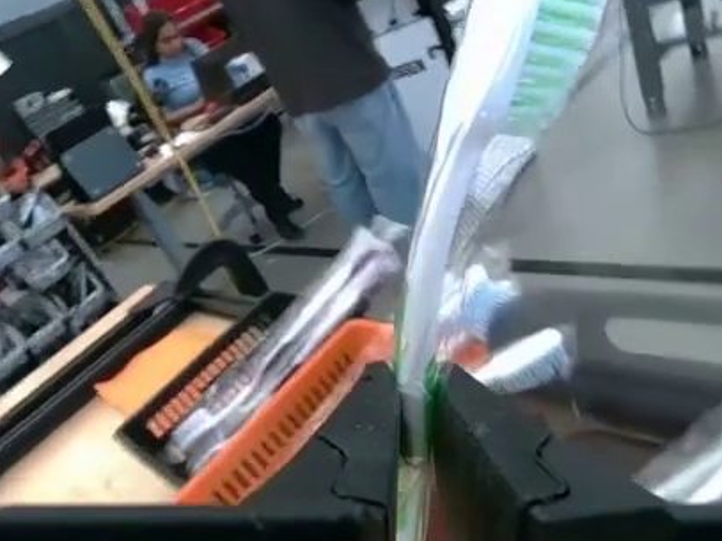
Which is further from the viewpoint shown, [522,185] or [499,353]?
[522,185]

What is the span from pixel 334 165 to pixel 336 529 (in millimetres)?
1951

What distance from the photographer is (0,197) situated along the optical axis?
1.83m

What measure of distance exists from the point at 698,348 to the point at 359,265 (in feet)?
0.63

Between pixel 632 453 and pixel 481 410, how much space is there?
21.4cm

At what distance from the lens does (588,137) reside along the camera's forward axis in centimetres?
255.2

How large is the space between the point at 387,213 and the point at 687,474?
181.0 cm

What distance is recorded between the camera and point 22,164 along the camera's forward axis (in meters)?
1.91

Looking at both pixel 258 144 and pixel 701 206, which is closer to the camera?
pixel 701 206

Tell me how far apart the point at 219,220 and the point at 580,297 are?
11.677 ft

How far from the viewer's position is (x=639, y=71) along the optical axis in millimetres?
2395

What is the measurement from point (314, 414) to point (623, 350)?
0.532ft

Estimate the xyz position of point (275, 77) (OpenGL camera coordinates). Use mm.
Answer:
(-253, 572, -1710)

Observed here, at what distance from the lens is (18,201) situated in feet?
6.17

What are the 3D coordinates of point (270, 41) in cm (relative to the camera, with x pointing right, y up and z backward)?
(-25.4, 64.0, -161.6)

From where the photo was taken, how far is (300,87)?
5.472 feet

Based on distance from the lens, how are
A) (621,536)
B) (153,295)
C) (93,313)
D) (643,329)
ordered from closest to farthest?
(621,536) < (643,329) < (153,295) < (93,313)

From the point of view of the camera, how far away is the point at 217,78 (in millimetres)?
2662

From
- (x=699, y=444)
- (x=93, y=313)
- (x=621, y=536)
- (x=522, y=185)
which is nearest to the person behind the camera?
(x=621, y=536)

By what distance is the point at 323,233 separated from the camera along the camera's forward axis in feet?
9.69

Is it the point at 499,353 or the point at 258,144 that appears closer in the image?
the point at 499,353

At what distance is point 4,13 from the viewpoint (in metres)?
4.32

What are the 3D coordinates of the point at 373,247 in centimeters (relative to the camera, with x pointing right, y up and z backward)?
(0.8, 1.4, -35.5)
